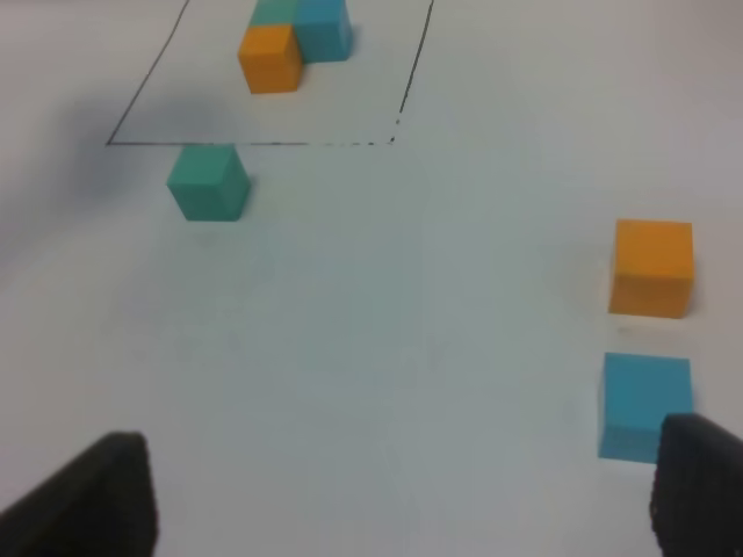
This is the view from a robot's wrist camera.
3 cm wide hole, the teal block at x=207, y=182 pass or not No
Please identify which of the orange block at x=654, y=250 and the teal block at x=207, y=182 is nearest the camera. Tell me briefly. Going with the orange block.
